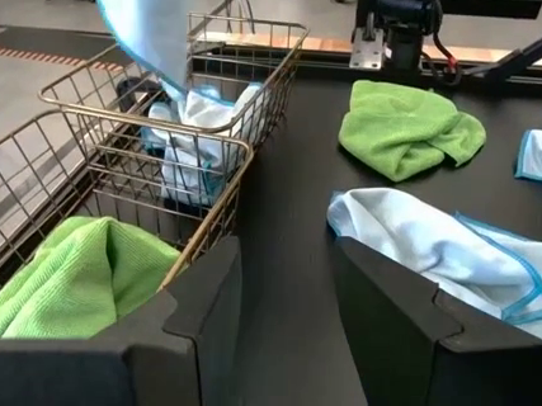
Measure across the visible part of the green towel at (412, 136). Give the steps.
Real span ≈ 16.2 cm
Endpoints: (345, 116), (473, 154)
Span in the image = √((473 − 345)² + (154 − 116)²) = 134 px
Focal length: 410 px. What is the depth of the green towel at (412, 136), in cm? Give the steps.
Distance = focal length × real span ÷ span in the image = 410 × 16.2 ÷ 134 = 49.6 cm
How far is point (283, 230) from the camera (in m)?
0.422
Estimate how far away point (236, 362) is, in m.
0.317
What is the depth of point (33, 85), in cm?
266.9
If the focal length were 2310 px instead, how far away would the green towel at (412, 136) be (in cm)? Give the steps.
Distance = focal length × real span ÷ span in the image = 2310 × 16.2 ÷ 134 = 279.3 cm
